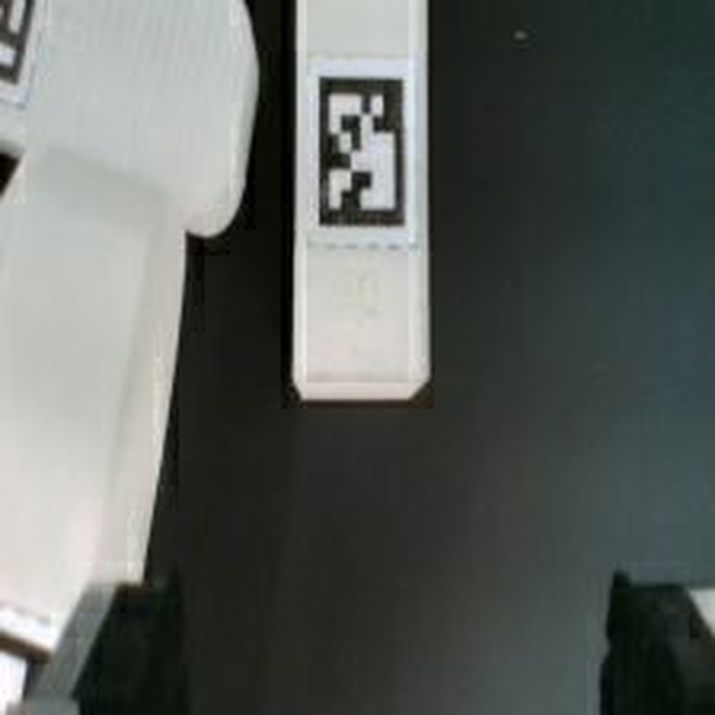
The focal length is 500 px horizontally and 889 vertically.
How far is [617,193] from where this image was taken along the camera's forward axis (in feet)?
0.494

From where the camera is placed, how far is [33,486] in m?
0.108

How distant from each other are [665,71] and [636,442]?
6.5 cm

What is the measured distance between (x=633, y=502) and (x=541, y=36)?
82 millimetres

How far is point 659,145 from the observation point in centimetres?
15.2

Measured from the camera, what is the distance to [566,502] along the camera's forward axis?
0.142 meters

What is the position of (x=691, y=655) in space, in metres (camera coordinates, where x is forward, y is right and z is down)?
(0.070, 0.046, 0.024)

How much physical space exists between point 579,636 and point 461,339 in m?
0.056

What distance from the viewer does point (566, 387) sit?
0.476 ft

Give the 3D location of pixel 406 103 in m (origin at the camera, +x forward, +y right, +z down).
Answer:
(0.117, 0.010, -0.033)

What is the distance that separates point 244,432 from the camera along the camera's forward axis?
0.140 m

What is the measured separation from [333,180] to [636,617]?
0.250 ft

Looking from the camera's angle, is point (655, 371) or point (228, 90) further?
point (655, 371)

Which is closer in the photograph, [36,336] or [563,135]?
[36,336]

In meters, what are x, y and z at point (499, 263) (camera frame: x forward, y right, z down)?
(0.147, 0.040, -0.015)

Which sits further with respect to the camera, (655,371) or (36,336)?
(655,371)

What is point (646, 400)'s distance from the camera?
146 millimetres

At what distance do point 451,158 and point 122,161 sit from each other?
89 mm

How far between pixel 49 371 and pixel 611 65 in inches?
6.25

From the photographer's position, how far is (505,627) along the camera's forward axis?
0.454 ft

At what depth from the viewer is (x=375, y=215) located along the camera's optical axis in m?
0.115
